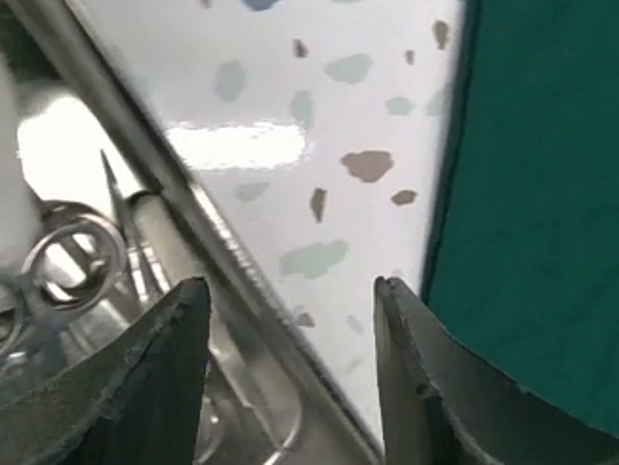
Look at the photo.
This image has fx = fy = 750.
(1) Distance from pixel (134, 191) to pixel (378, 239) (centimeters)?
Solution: roughly 9.4 cm
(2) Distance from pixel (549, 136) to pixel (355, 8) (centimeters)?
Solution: roughly 10.7 cm
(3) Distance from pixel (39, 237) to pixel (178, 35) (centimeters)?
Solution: roughly 6.5 cm
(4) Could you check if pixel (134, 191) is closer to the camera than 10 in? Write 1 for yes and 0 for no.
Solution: 1
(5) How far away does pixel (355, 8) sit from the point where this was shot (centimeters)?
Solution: roughly 22.4 cm
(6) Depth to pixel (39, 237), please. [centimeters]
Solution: roughly 19.9 cm
